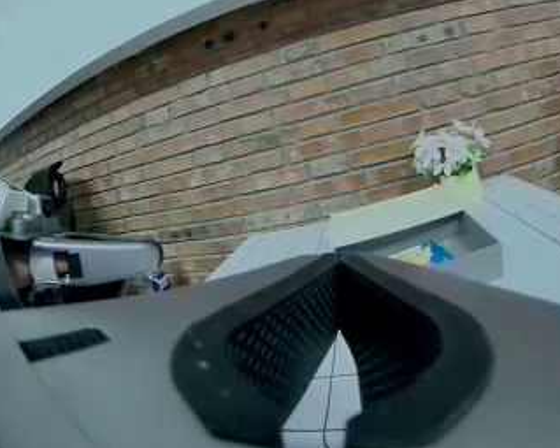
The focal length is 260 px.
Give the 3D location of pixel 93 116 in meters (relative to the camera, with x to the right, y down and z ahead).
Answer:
(-0.809, -0.385, 0.990)

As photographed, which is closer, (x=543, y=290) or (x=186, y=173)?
(x=543, y=290)

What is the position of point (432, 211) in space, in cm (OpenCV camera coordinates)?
(27.1, -0.9, 43.7)

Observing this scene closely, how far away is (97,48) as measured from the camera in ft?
2.33

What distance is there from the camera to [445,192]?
0.48m

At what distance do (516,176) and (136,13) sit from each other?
128.5 cm

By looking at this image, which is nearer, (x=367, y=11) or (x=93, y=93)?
(x=367, y=11)

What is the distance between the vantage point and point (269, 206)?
0.86 metres

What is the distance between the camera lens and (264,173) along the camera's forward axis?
82.3 centimetres

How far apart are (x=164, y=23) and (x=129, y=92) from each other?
0.37m

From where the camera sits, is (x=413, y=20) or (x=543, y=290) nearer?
(x=543, y=290)

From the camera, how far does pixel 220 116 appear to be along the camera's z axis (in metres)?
0.80

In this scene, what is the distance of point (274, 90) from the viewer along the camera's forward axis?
0.72 metres

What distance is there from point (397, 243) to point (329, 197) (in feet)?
1.17

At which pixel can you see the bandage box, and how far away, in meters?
(430, 255), 0.397 meters

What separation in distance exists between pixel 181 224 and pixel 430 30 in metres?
1.05

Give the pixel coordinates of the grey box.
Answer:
(476, 252)

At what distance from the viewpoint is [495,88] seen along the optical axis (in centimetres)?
52.2

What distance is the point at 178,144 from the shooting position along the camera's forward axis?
2.917 ft
